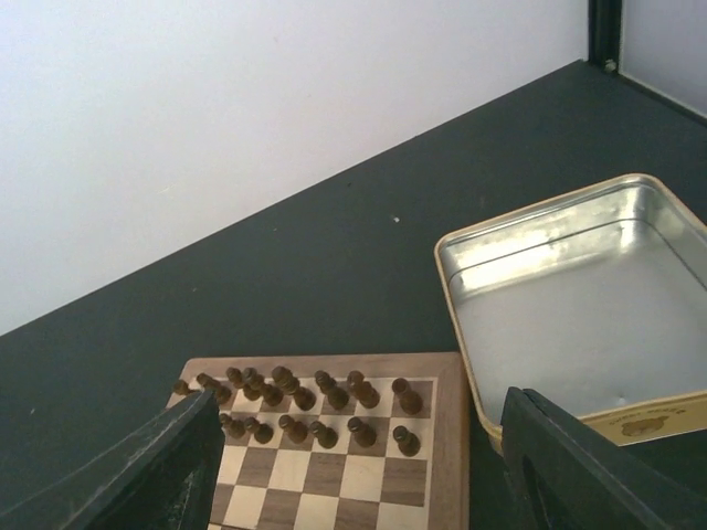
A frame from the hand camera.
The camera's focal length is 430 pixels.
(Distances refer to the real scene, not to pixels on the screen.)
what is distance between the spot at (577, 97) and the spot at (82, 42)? 58.6 cm
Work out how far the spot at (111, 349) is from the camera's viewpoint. 56.3 cm
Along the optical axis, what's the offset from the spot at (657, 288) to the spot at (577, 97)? 19.2 cm
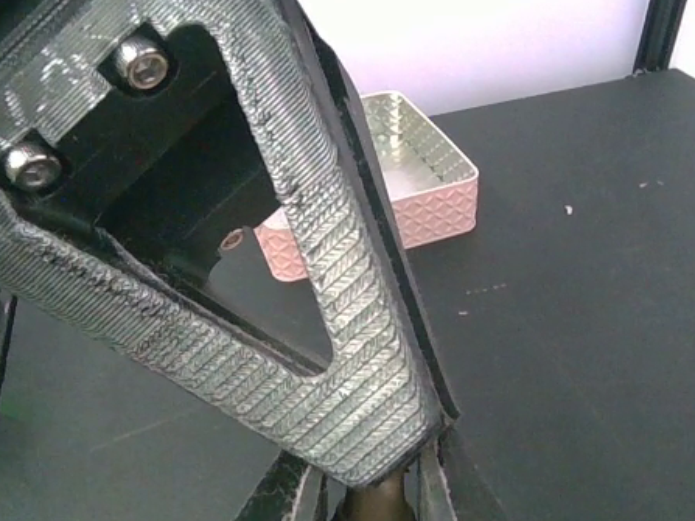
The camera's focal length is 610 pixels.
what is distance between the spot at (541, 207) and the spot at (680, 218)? 10.9 cm
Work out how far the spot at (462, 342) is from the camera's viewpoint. 40.3 cm
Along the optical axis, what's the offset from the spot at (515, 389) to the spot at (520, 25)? 32.5 cm
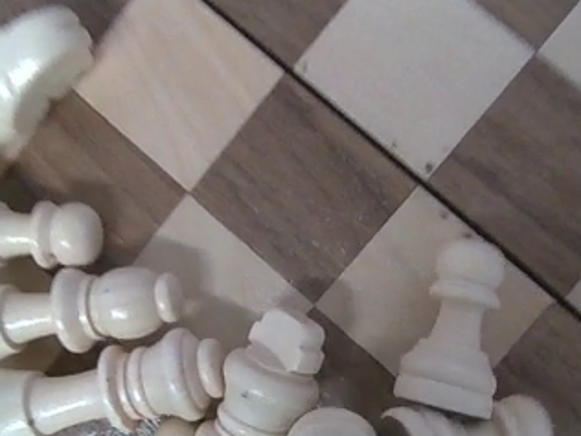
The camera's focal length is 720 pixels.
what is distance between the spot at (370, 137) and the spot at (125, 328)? 5.3 cm
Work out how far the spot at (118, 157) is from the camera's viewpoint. 13.4 cm
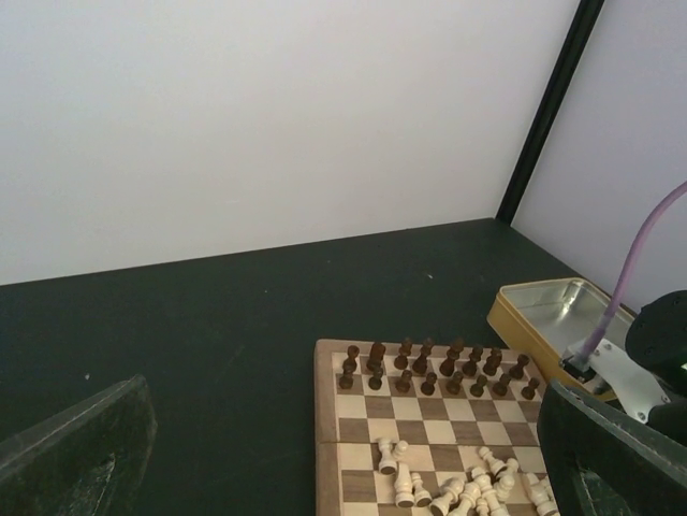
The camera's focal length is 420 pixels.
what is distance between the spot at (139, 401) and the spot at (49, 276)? 65.4 cm
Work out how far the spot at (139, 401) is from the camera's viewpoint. 9.0 cm
